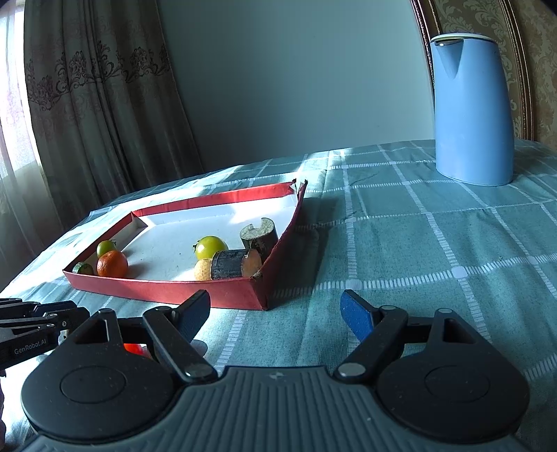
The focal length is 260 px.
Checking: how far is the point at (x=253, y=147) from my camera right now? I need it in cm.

Roughly 124.6 cm.

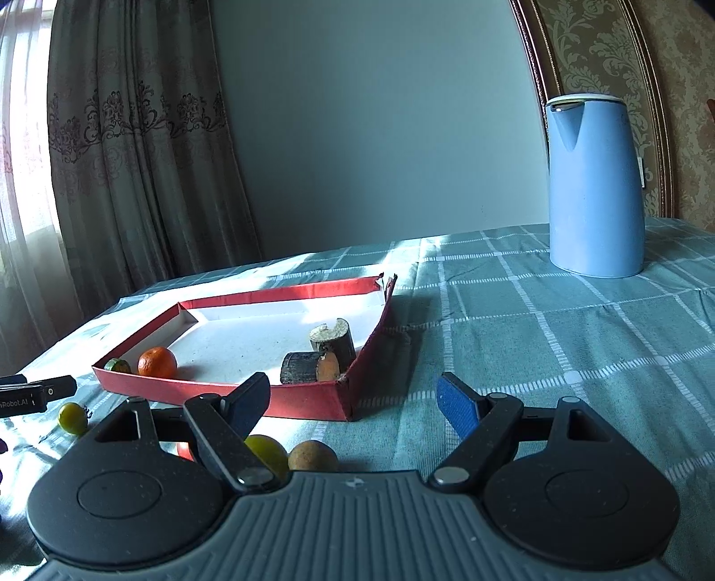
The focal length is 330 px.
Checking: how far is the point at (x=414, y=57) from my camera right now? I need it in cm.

Roughly 90.5 cm.

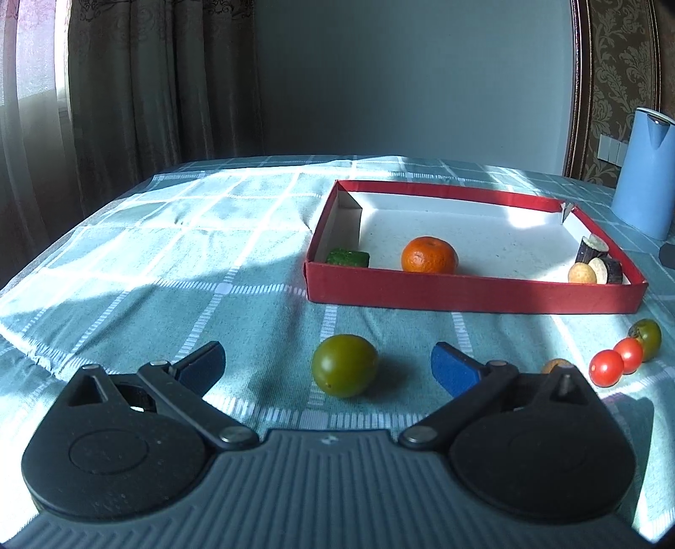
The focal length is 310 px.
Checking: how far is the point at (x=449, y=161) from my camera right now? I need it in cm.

Roughly 61.5 cm.

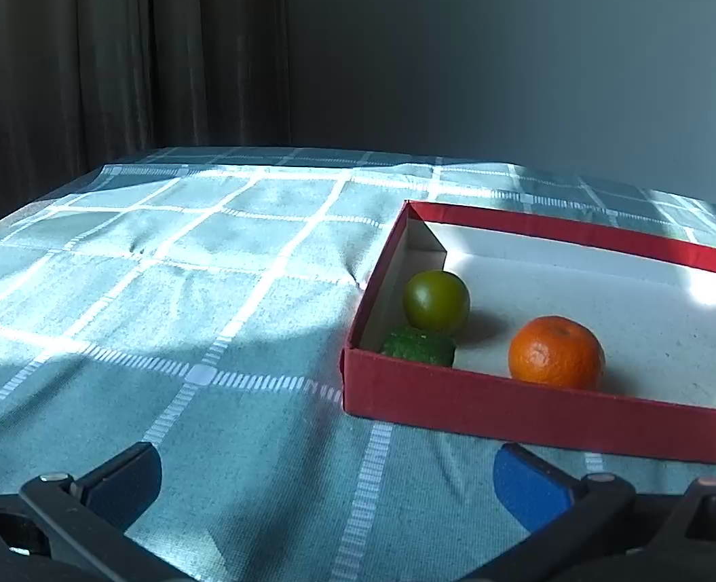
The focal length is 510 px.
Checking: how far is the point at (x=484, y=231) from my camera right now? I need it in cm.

Roughly 34.7 cm.

